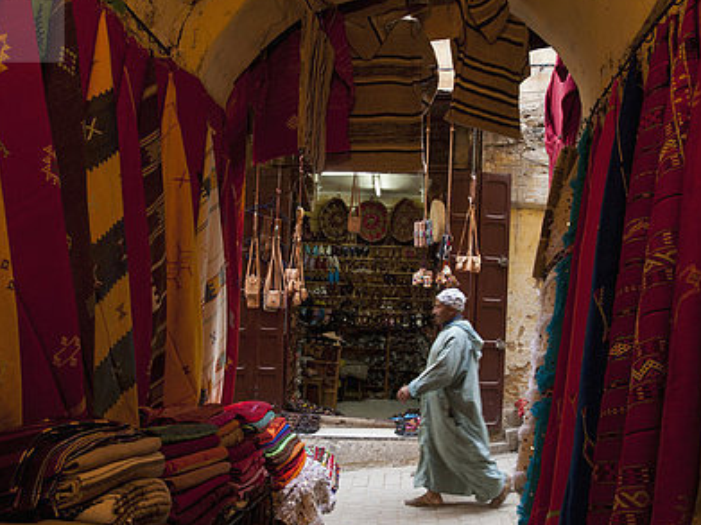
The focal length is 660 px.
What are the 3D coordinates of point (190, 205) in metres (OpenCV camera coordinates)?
(-0.63, -0.22, 2.60)

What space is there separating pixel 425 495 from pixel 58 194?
4901mm

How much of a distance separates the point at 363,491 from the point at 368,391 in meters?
4.76

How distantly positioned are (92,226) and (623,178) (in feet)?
4.61

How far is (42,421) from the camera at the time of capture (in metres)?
1.44

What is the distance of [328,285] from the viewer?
10.0m

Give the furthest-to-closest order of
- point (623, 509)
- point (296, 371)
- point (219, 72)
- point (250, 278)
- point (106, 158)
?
point (296, 371) → point (250, 278) → point (219, 72) → point (106, 158) → point (623, 509)

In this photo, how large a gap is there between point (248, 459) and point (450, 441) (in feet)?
12.0

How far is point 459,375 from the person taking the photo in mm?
5679

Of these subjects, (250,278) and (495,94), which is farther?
(250,278)

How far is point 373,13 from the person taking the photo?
3.48 metres

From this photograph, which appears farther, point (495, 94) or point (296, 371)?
point (296, 371)

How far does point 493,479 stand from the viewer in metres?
5.59

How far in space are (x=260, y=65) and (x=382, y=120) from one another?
2.39ft

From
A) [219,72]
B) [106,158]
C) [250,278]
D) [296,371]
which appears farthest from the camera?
[296,371]

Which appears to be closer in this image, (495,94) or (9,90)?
(9,90)

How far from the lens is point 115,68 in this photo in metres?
2.05

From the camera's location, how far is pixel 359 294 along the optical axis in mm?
10207

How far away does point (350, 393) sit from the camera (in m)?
10.9

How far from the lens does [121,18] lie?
2173 millimetres

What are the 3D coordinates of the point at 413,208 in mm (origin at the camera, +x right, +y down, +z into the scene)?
(856, -732, 9143)

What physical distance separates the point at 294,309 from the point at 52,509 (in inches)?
290

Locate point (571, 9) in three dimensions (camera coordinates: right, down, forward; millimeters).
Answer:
(859, -984, 2649)
